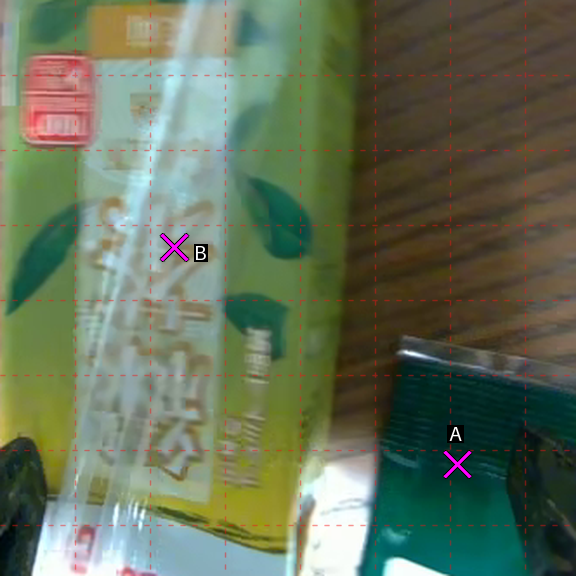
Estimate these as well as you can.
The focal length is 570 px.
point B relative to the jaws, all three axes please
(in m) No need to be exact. Left: 0.01 metres, up: 0.04 metres, forward: 0.01 metres.
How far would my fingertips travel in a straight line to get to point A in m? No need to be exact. 0.04 metres.
